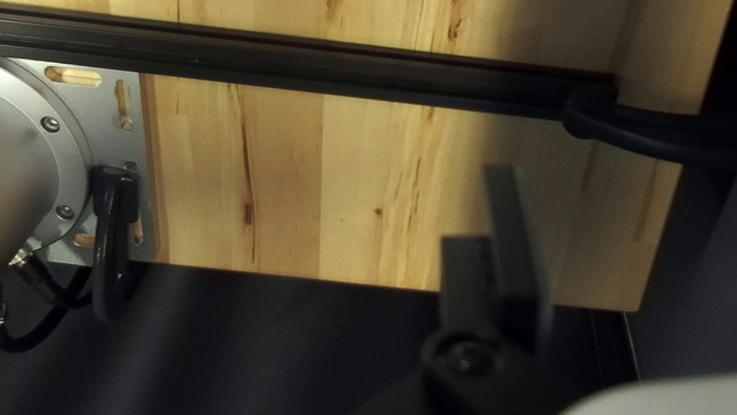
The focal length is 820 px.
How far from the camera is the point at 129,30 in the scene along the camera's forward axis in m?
0.41

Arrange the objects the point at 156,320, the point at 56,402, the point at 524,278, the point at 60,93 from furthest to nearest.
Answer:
the point at 156,320 > the point at 56,402 > the point at 60,93 > the point at 524,278

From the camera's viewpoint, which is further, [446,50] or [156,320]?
[156,320]

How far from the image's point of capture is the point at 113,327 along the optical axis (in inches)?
26.46

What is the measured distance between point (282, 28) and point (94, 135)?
0.12m

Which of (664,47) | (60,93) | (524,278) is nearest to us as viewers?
(524,278)

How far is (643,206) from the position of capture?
0.44 meters

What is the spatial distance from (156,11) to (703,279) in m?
0.41

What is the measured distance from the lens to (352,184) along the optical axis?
0.46 meters

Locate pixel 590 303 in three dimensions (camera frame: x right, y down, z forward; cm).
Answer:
(13.3, 5.7, 48.5)

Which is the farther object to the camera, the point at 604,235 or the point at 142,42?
the point at 604,235

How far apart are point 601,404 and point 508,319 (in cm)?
3.1

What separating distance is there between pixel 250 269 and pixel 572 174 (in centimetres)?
19.7

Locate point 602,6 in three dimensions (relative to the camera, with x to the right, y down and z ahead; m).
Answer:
(0.111, -0.095, 0.384)

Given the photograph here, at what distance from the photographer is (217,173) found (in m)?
0.46

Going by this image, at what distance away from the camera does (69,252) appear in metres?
0.49

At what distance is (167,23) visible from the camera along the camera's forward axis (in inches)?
16.31

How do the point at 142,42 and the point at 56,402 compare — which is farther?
the point at 56,402

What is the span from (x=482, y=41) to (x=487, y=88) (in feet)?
0.08

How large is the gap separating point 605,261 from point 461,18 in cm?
16.8

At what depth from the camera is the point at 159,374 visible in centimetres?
64.4

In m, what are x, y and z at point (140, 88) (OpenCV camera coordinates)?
(-0.116, -0.061, 0.430)

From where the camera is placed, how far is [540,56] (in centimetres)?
40.1
